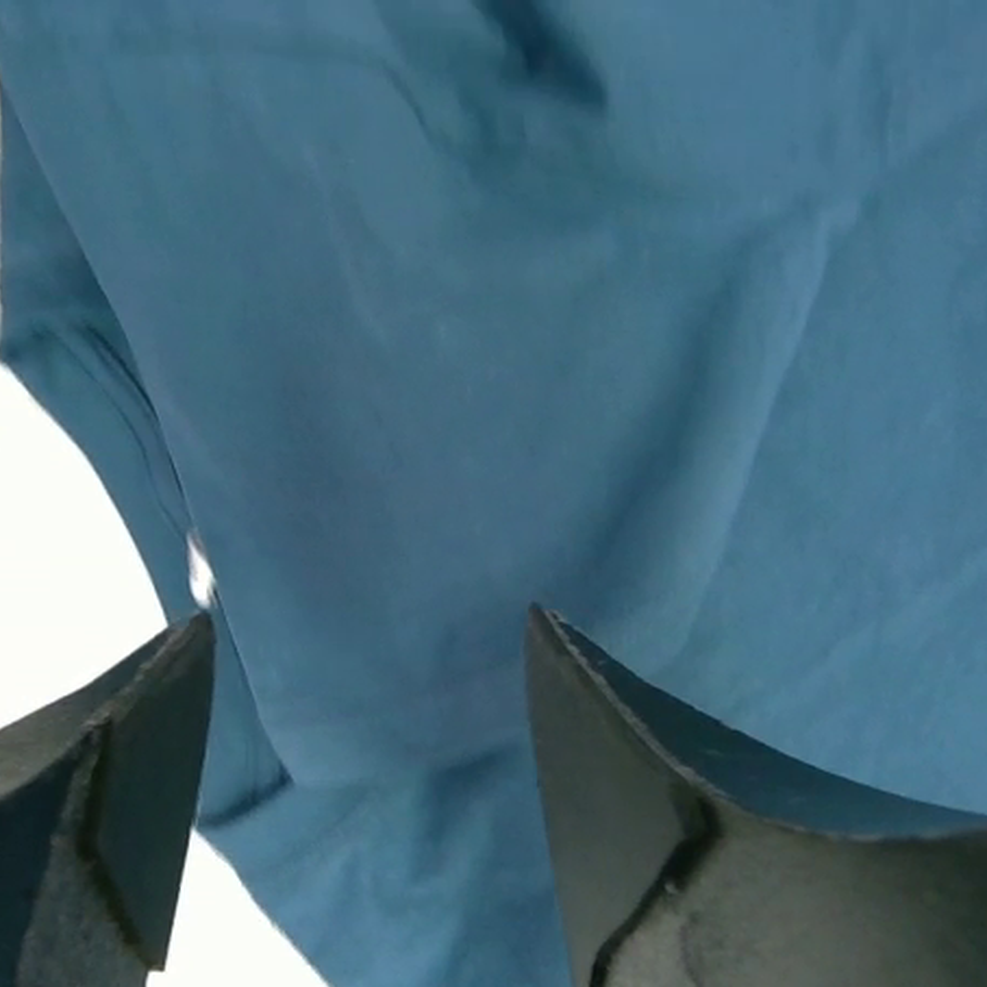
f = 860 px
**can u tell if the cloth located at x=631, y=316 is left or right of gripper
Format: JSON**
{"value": "right"}

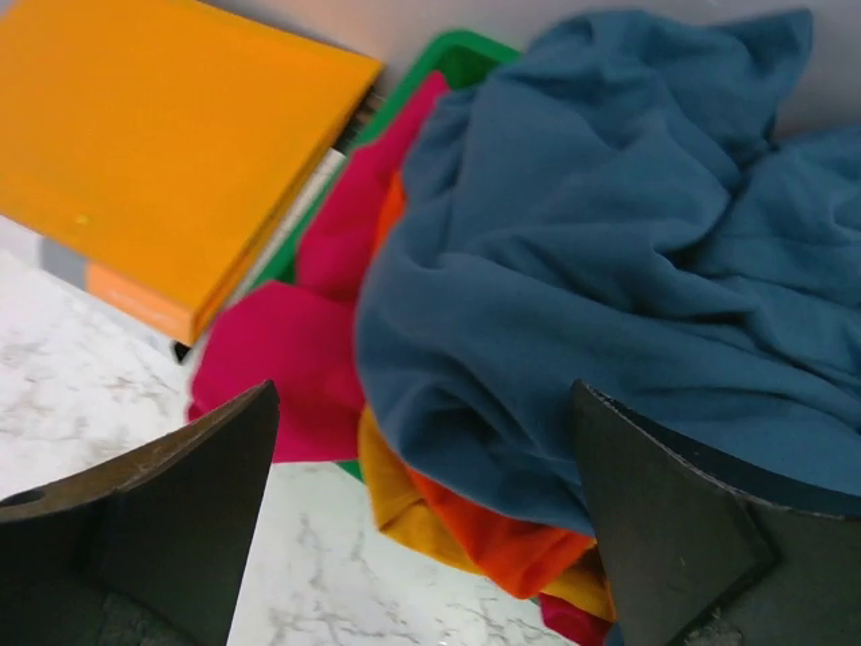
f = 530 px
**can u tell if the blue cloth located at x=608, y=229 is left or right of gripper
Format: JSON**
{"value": "right"}

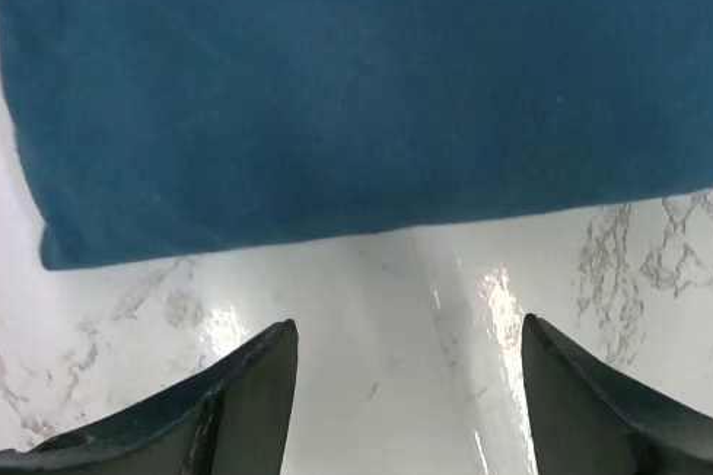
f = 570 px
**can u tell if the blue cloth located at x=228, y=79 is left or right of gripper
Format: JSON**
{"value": "left"}

